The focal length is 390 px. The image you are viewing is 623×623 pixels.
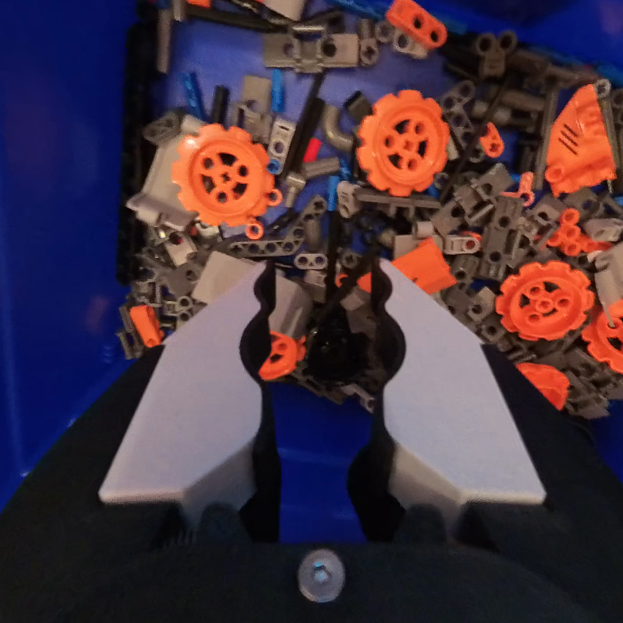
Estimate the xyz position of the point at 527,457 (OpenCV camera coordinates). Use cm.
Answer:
(3.8, 2.5, 6.7)

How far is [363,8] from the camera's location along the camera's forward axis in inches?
5.80

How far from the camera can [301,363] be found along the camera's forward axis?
0.210 m

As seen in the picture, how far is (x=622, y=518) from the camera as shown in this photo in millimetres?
58

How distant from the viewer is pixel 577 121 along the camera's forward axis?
0.523 feet

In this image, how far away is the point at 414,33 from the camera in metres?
0.143

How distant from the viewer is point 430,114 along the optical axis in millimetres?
152

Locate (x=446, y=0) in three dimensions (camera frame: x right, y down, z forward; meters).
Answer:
(0.049, -0.111, 0.135)

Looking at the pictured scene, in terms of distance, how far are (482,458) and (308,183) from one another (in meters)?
0.144

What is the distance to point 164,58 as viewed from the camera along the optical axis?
15.6cm

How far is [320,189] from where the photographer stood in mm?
182

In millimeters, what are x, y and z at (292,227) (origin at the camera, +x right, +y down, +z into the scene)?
(-8, -40, 181)

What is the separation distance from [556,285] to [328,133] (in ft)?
0.414

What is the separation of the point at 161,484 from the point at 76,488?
13 millimetres

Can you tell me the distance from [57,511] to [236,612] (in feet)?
0.112

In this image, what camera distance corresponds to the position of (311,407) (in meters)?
0.210
